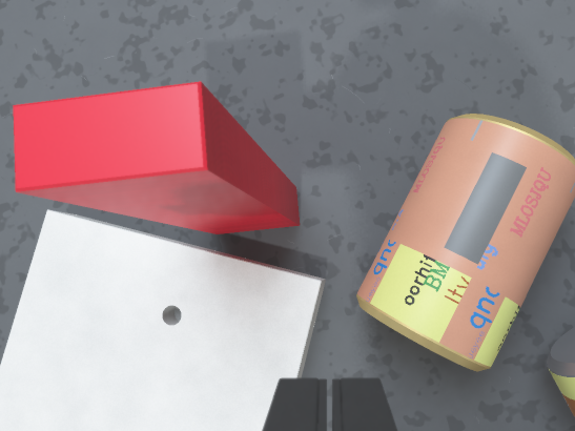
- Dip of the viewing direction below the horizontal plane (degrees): 79
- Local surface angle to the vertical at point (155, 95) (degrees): 89
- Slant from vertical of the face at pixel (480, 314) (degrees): 66
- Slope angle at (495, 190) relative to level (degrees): 7
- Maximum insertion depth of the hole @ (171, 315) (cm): 1.8
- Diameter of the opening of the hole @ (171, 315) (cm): 1.1
